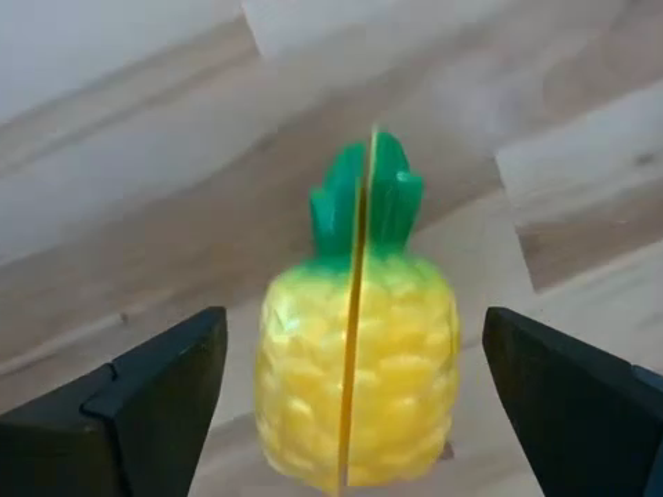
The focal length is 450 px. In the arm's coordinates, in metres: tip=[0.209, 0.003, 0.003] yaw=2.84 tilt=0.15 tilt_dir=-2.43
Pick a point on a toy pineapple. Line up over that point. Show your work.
Toy pineapple: pixel (355, 362)
Going straight down, the gripper lands at: (366, 331)
Gap right in the picture ≈ -0.006 m
Gap up in the picture ≈ 0.001 m
Picture right, in the arm's axes = (cos(yaw), sin(yaw)) = (cos(2.84), sin(2.84)) = (-0.955, 0.297)
Picture up, in the arm's axes = (-sin(yaw), cos(yaw)) = (-0.297, -0.955)
Move = gap right × picture right + gap up × picture up = -0.006 × (-0.955, 0.297) + 0.001 × (-0.297, -0.955) = (0.005, -0.003) m
New position = tip + move = (0.209, 0.003) + (0.005, -0.003) = (0.214, 0.000) m
Length of the move = √(0.005² + (-0.003)²) = 0.006 m
Lined up already (within 0.02 m)? 0.006 < 0.02, so yes
